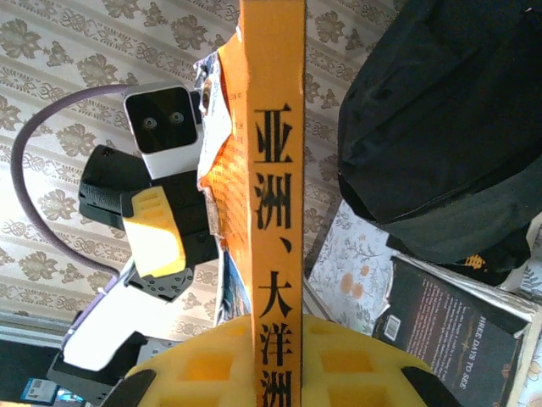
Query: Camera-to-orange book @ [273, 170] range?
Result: Around 0.053 meters
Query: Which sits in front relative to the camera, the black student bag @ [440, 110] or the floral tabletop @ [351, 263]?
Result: The black student bag
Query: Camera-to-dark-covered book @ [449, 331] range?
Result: Around 0.391 meters
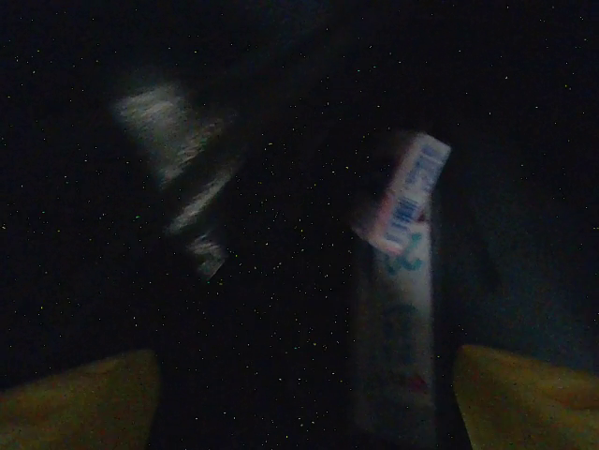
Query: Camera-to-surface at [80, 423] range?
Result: Around 0.063 meters
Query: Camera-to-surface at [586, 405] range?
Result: Around 0.070 meters
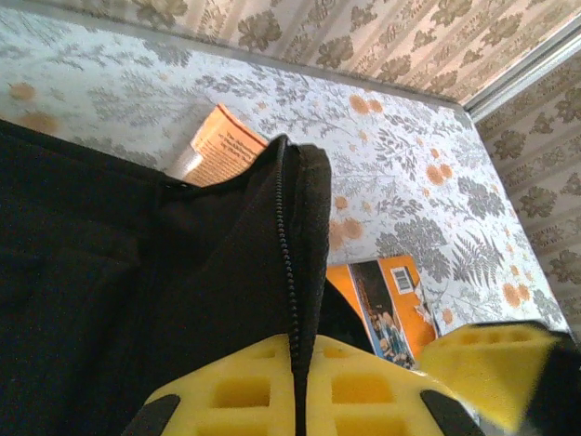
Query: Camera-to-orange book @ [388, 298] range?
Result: Around 0.453 meters
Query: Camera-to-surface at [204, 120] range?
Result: Around 0.444 meters
